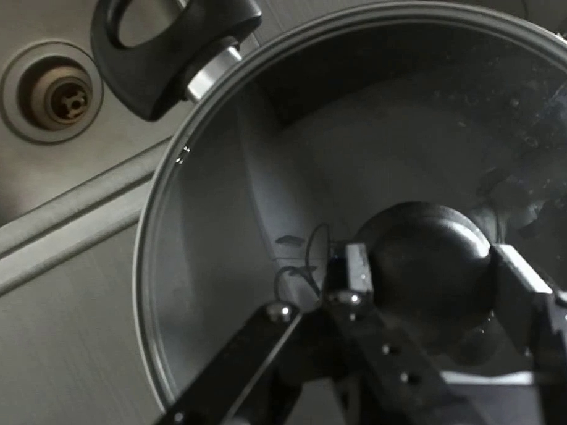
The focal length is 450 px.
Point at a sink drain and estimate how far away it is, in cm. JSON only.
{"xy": [50, 88], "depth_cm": 52.4}
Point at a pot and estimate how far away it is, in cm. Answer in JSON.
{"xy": [415, 100], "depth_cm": 22.8}
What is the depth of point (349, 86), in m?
0.23
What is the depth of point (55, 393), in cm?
31.2
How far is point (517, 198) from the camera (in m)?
0.22
